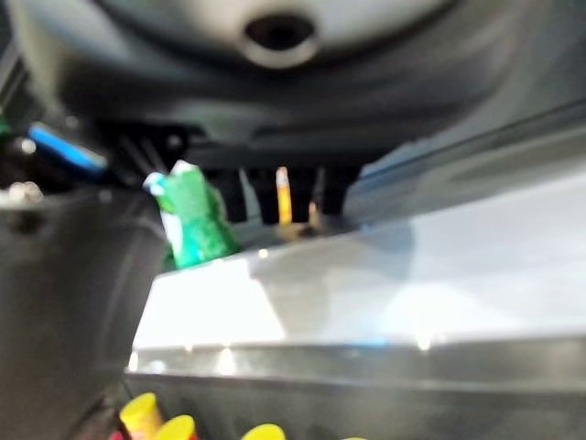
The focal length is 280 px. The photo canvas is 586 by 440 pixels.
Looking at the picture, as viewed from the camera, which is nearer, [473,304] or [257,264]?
[473,304]

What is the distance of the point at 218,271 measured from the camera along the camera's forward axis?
0.372ft

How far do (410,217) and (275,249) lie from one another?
46 mm

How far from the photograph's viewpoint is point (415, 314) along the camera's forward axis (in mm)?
68

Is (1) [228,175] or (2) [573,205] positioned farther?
(1) [228,175]

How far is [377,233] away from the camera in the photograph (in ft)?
0.26

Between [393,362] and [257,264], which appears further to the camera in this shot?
[257,264]

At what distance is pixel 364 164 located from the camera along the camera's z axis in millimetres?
86

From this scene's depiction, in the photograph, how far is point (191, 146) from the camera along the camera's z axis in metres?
0.07

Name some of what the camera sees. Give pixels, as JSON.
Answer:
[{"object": "green tub", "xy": [193, 225]}]

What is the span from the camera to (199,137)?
6.9 cm

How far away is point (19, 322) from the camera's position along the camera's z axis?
0.142ft

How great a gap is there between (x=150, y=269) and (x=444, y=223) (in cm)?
7.2

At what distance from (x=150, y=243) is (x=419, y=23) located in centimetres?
6.4

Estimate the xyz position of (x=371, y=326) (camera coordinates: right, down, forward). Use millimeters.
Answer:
(21, 26, 74)

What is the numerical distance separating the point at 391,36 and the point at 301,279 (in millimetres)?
68

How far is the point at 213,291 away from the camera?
0.377 feet

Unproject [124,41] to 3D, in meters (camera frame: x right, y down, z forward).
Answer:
(-0.025, -0.028, 0.042)
